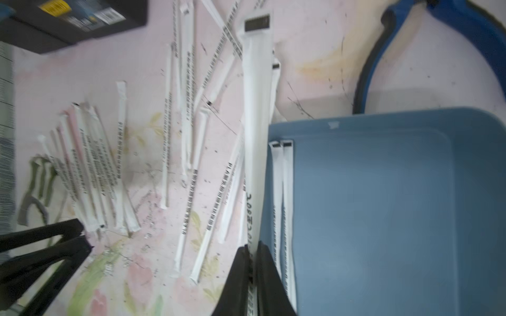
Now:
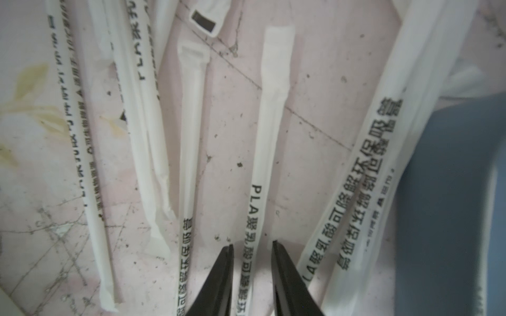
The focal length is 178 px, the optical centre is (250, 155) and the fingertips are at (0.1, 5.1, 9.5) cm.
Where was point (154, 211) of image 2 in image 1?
[185, 167]
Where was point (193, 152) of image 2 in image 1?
[200, 145]
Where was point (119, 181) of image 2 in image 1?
[175, 154]
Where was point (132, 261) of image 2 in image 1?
[174, 188]
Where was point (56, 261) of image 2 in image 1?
[148, 185]
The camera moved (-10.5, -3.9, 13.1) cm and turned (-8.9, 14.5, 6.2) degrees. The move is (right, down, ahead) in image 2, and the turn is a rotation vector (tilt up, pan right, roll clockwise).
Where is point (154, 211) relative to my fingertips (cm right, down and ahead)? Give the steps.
In image 1: (185, 167)
Lens distortion: small
Corrected for the turn = (185, 167) rotated by (8.9, -14.5, -6.2) degrees = (128, 150)
Parallax in y = 150 - 211 = -61 px
Pixels from centre = 150 - 155 = -5 px
Depth = (focal length × move down - pixels from centre × move ahead) / parallax = (178 × (-3.9) - (-5) × 13.1) / (-61) = (-694.2 - (-65.5)) / (-61) = -628.7 / (-61) = 10.3 cm
Right of the camera ≈ -5.5 cm
Down from the camera ≈ 3.0 cm
Offset = (right, down, depth) - fingertips = (-5.5, 3.0, 10.3) - (0.1, 5.1, 9.5) = (-5.6, -2.1, 0.8) cm
Between the fingers? no
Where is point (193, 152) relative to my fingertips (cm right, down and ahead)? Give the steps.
In image 1: (200, 145)
Lens distortion: small
Corrected for the turn = (200, 145) rotated by (8.9, -14.5, -6.2) degrees = (142, 123)
Parallax in x = 142 - 193 = -51 px
Pixels from centre = 142 - 250 = -108 px
Depth = (focal length × move right - pixels from centre × move ahead) / parallax = (178 × (-10.5) - (-108) × 13.1) / (-51) = (-1869 - (-1414.8)) / (-51) = -454.2 / (-51) = 8.9 cm
Right of the camera = (x - centre x) × depth / focal length = (193 - 250) × 8.9 / 178 = -2.9 cm
Down from the camera = (y - centre y) × depth / focal length = (152 - 155) × 8.9 / 178 = -0.2 cm
Offset = (right, down, depth) - fingertips = (-2.9, -0.2, 8.9) - (0.1, 5.1, 9.5) = (-3.0, -5.3, -0.6) cm
Between the fingers? no
